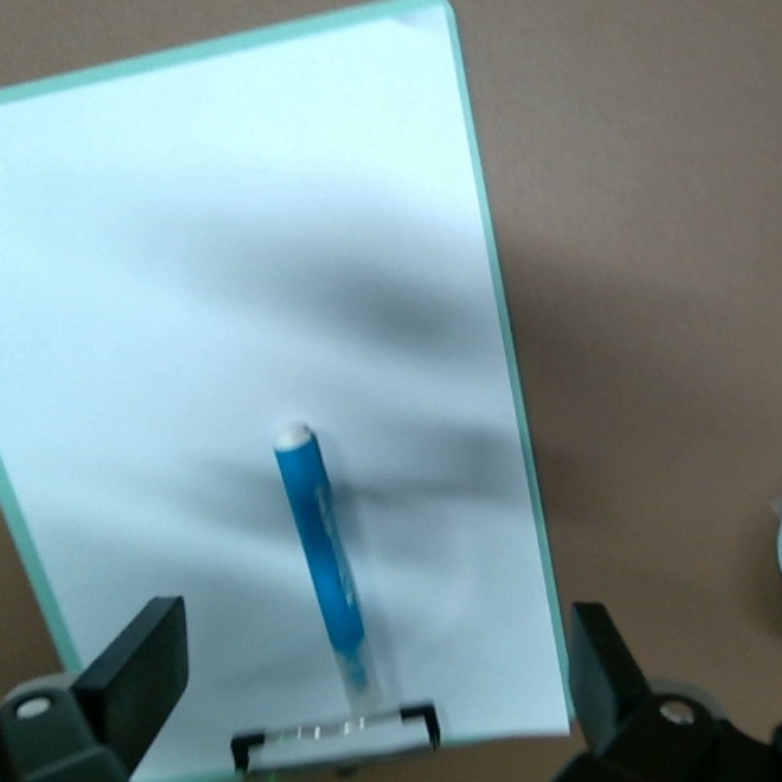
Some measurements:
in gripper-cam coordinates, is the metal clip at column 336, row 735 an up move or a down move?
A: up B: down
Answer: B: down
What's the forward offset of the metal clip at column 336, row 735 from the fingertips along the tool axis?
A: 0.245 m B: 0.121 m C: 0.349 m D: 0.172 m
Answer: B: 0.121 m
left/right distance from the fingertips to the metal clip at column 336, row 735
A: 0.030 m to the right B: 0.030 m to the left
Answer: B: 0.030 m to the left
What is the projected distance from the fingertips to the blue marker at column 322, row 555 along the approach direction?
A: 0.099 m B: 0.199 m C: 0.140 m D: 0.282 m
Answer: A: 0.099 m
Does the end effector have to travel left to line up with the blue marker at column 322, row 555?
A: Yes B: No
Answer: A: Yes
